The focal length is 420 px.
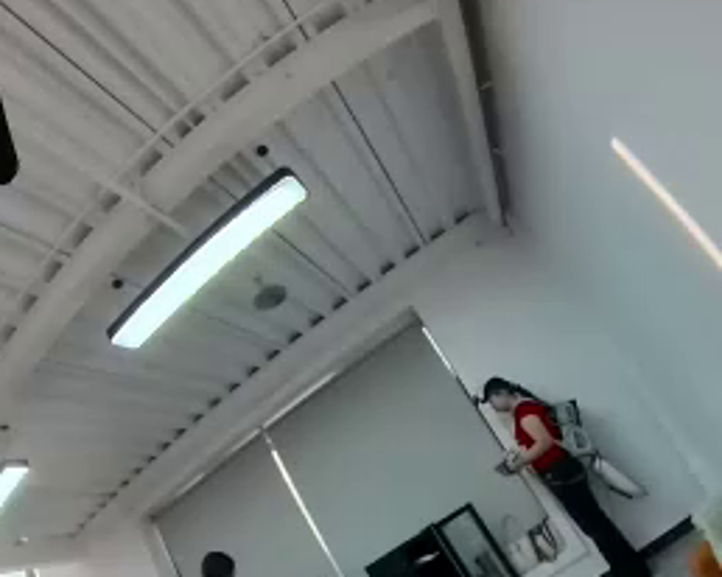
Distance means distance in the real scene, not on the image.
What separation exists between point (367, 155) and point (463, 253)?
1.173 m

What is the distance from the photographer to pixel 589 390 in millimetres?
2354

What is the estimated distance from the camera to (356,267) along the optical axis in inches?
119.99

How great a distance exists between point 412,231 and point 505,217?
2.320 feet

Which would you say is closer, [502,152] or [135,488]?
[502,152]

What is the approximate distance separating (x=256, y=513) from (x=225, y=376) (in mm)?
1153

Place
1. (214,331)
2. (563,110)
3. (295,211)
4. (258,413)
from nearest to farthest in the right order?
(563,110), (295,211), (214,331), (258,413)

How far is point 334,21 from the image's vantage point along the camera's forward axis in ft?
5.574

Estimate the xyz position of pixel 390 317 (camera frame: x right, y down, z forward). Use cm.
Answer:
(21.0, 21.1, 314.6)

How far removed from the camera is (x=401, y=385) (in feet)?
10.190

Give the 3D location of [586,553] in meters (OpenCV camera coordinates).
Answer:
(1.360, 1.630, 2.030)

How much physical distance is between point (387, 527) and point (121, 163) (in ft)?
8.739

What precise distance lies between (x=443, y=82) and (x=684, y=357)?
70.72 inches

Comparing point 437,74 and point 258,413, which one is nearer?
point 437,74

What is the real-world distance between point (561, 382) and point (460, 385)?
705 mm

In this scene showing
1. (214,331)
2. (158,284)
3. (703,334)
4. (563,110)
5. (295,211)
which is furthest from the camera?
(214,331)

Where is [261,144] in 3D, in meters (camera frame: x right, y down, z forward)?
(-0.455, -0.651, 1.999)

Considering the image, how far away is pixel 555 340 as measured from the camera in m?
2.589

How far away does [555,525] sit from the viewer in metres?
2.201

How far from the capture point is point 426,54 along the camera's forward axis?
6.508ft

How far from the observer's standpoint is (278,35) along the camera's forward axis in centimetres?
162.4

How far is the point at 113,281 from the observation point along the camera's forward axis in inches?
83.38

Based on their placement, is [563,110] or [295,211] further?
[295,211]
